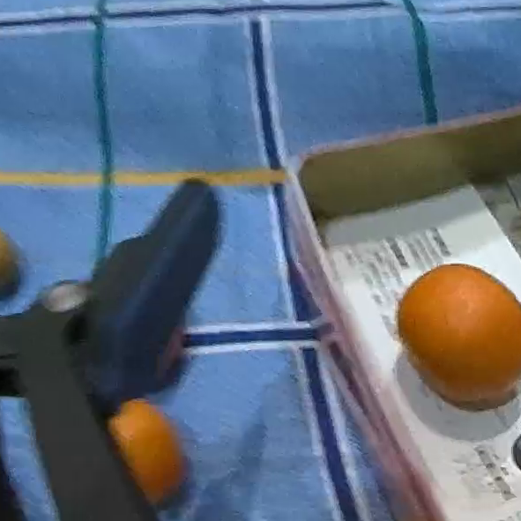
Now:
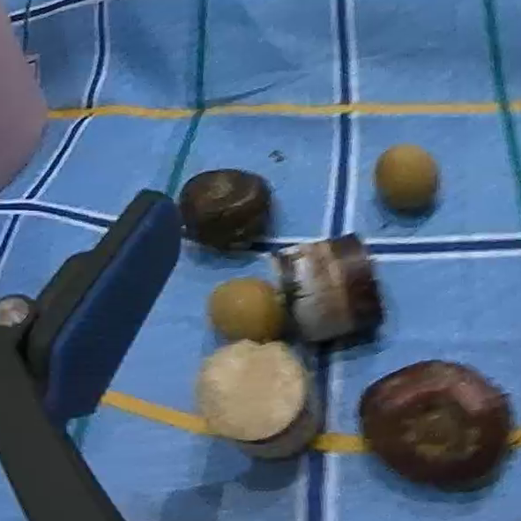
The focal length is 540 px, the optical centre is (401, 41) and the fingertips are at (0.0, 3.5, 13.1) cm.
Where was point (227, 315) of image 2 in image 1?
out of view
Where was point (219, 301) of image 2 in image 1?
out of view
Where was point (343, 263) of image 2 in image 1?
out of view
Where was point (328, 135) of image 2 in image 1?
out of view
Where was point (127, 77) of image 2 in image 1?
out of view
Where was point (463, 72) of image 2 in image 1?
[72, 139]
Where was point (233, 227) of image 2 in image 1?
out of view
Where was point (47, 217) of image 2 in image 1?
out of view
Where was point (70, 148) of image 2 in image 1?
out of view
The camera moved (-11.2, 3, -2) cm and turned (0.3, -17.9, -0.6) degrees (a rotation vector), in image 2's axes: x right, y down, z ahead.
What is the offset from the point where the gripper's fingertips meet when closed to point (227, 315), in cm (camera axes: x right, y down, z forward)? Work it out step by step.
Match in image 1: out of view, so can't triangulate
Estimated depth ≈ 15.2 cm
Right of the camera ≈ -5.6 cm
Down from the camera ≈ 8.8 cm
Offset = (right, down, depth) − fingertips = (-5.6, 8.8, 15.2) − (0.0, 3.5, 13.1) = (-5.6, 5.3, 2.1) cm
Would closing now pinch that exact spot? no
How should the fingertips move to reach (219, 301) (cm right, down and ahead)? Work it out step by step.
Match in image 1: out of view, so can't triangulate
Estimated depth ≈ 15.5 cm
Right of the camera ≈ -5.9 cm
Down from the camera ≈ 8.5 cm
Offset = (right, down, depth) − fingertips = (-5.9, 8.5, 15.5) − (0.0, 3.5, 13.1) = (-5.9, 5.0, 2.4) cm
Would closing now pinch that exact spot? no
